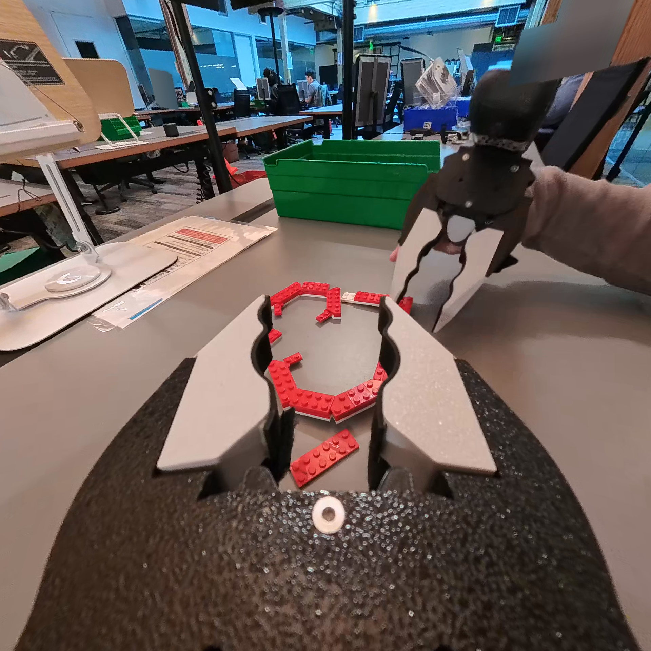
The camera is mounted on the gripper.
From the look of it, pixel (x=532, y=258) is 0.381 m from the camera.
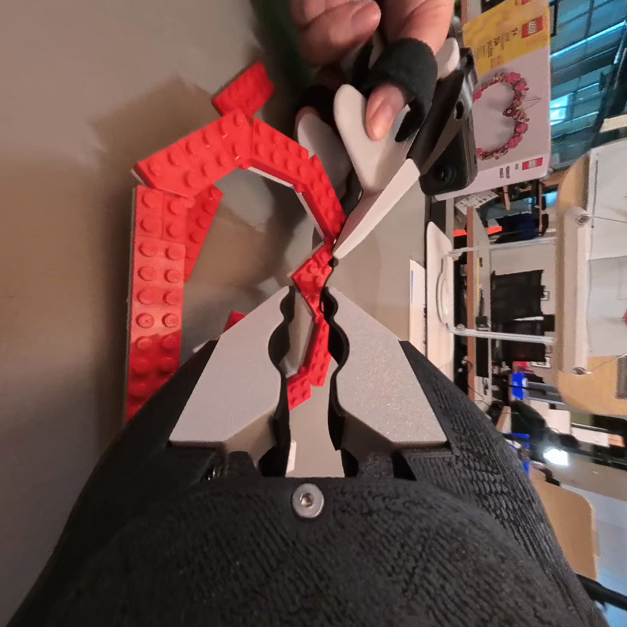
From the look of it, pixel (x=397, y=270) is 0.318 m from the camera.
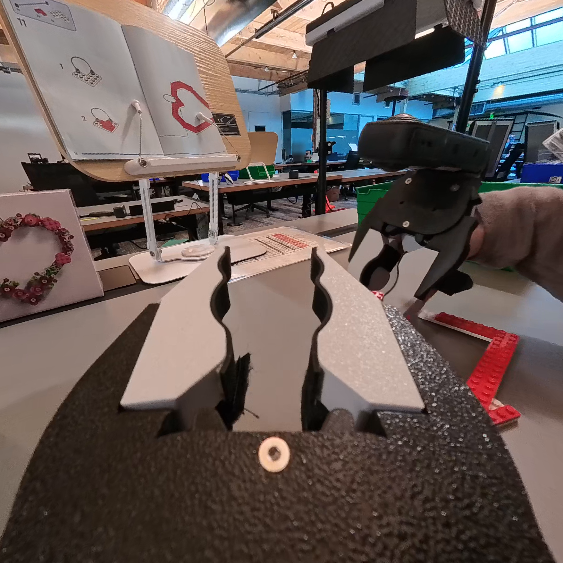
From the look of it, pixel (x=516, y=48) is 5.021 m from the camera.
